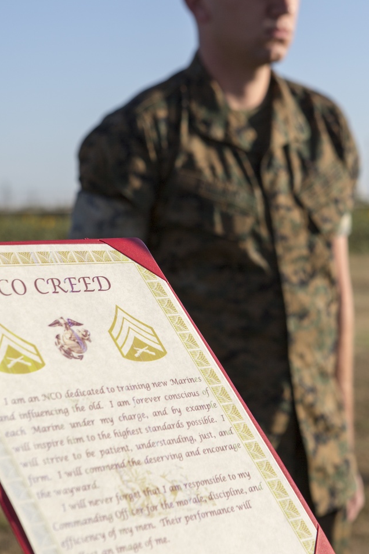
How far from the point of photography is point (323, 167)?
2.59 m

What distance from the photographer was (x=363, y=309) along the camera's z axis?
15516mm

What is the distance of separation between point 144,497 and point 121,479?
0.11 feet

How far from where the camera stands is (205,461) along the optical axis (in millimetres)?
1001

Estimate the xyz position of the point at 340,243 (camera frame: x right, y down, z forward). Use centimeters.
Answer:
(51, -11, 272)

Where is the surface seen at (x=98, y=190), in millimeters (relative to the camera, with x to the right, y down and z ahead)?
(-243, -245, 2395)

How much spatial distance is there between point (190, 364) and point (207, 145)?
4.74 ft

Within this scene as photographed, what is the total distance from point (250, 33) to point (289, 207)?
0.51m

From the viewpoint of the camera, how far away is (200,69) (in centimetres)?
255

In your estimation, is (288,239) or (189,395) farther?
(288,239)

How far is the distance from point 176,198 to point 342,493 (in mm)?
991

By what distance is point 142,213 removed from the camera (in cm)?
237

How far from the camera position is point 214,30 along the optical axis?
2458mm

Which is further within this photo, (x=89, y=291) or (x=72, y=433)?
(x=89, y=291)

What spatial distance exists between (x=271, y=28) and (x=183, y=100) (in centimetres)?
33

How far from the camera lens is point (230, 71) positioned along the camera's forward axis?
2.52 meters

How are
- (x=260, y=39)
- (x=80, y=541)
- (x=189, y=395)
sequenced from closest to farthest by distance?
(x=80, y=541) → (x=189, y=395) → (x=260, y=39)

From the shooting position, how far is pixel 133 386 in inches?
40.6

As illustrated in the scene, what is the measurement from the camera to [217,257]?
2441mm

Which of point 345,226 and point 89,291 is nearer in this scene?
point 89,291

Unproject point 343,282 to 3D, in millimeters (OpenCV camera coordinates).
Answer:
(516, 19, 2720)

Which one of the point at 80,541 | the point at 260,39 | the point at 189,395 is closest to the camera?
the point at 80,541

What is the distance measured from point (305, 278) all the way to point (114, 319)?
1.46 metres
